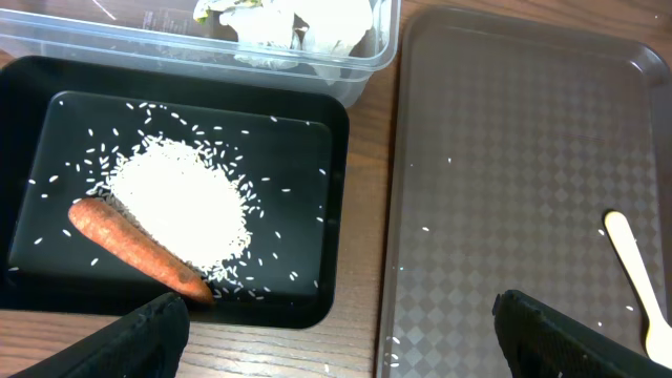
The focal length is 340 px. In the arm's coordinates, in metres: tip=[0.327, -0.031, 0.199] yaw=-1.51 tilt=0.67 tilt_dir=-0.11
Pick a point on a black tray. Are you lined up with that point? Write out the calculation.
Black tray: pixel (64, 96)
Going straight down, the gripper lands at: (304, 275)
Error right in the image ≈ -0.214 m
Error up in the image ≈ 0.151 m
Image right, in the arm's axes = (cos(yaw), sin(yaw)) = (cos(-1.51), sin(-1.51)) = (0.061, -0.998)
Image up, in the arm's axes = (-sin(yaw), cos(yaw)) = (0.998, 0.061)
Move = error right × image right + error up × image up = -0.214 × (0.061, -0.998) + 0.151 × (0.998, 0.061) = (0.138, 0.223) m
Target = tip + move = (0.327, -0.031) + (0.138, 0.223) = (0.465, 0.192) m
Distance to move = √(0.138² + 0.223²) = 0.262 m
Lined up (within 0.02 m)? 0.262 ≥ 0.02, so no
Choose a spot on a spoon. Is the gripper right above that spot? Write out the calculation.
Spoon: pixel (645, 292)
Going straight down, the gripper lands at: (304, 275)
Error right in the image ≈ 0.324 m
Error up in the image ≈ -0.014 m
Image right, in the arm's axes = (cos(yaw), sin(yaw)) = (cos(-1.51), sin(-1.51)) = (0.061, -0.998)
Image up, in the arm's axes = (-sin(yaw), cos(yaw)) = (0.998, 0.061)
Move = error right × image right + error up × image up = 0.324 × (0.061, -0.998) + (-0.014) × (0.998, 0.061) = (0.006, -0.324) m
Target = tip + move = (0.327, -0.031) + (0.006, -0.324) = (0.333, -0.355) m
Distance to move = √(0.006² + (-0.324)²) = 0.324 m
Lined up (within 0.02 m)? 0.324 ≥ 0.02, so no
